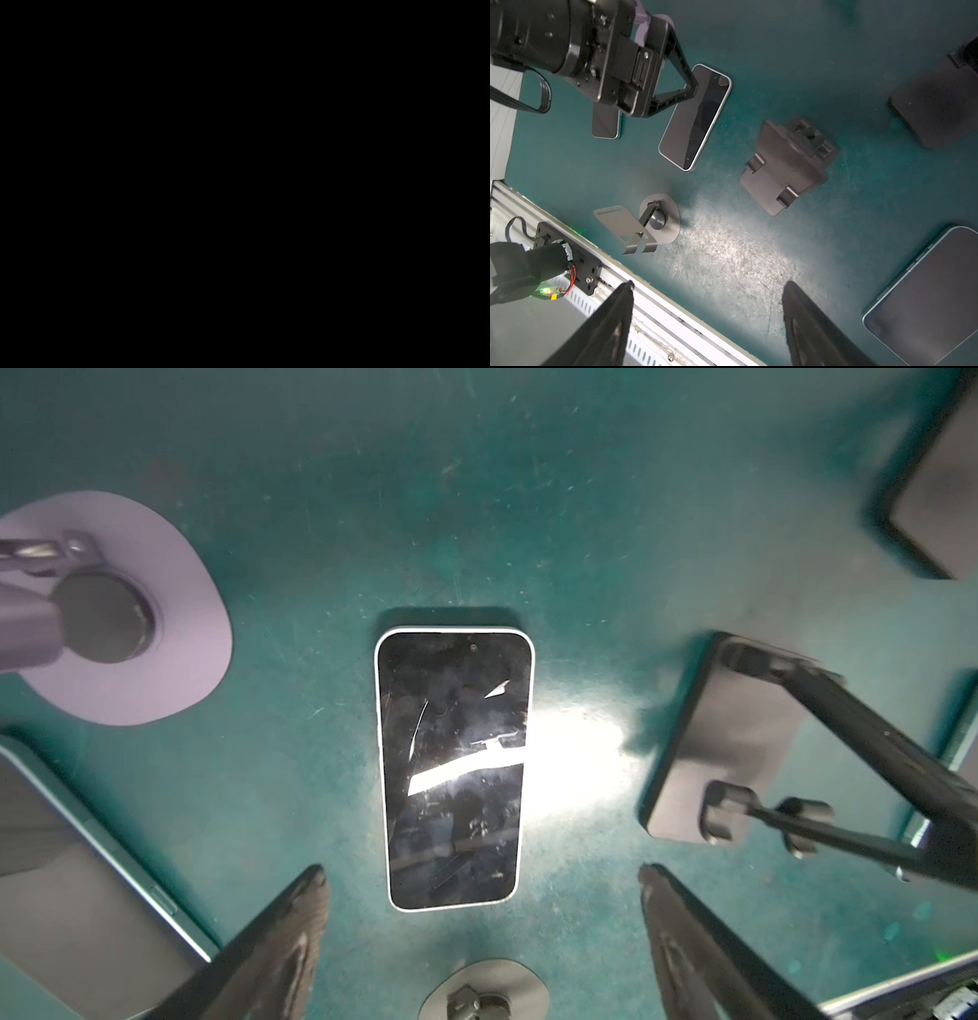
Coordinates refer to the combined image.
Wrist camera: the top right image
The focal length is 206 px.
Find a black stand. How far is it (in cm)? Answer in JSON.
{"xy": [787, 164], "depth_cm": 19.2}
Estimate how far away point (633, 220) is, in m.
0.27
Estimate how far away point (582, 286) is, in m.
0.42
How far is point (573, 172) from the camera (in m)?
0.44
